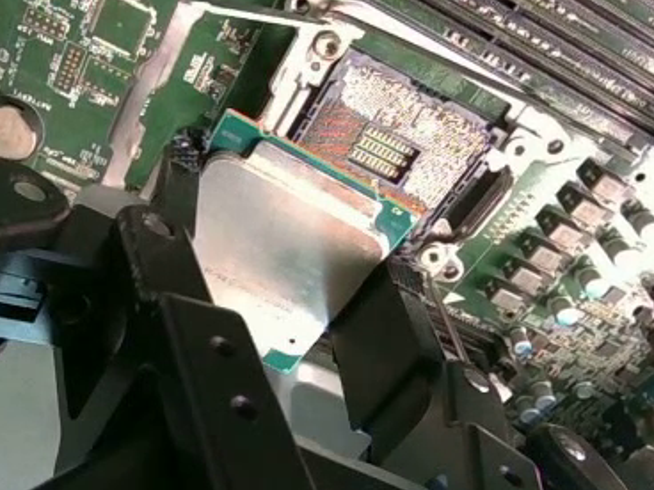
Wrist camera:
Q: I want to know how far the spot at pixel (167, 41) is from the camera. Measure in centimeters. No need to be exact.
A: 21cm
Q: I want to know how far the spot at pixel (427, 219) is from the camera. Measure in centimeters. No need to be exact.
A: 25cm
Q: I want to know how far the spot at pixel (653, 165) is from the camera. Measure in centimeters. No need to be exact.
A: 24cm
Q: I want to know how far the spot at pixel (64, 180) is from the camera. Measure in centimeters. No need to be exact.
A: 24cm
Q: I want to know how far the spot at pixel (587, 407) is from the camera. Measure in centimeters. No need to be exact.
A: 30cm
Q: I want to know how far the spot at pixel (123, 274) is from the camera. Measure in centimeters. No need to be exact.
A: 10cm
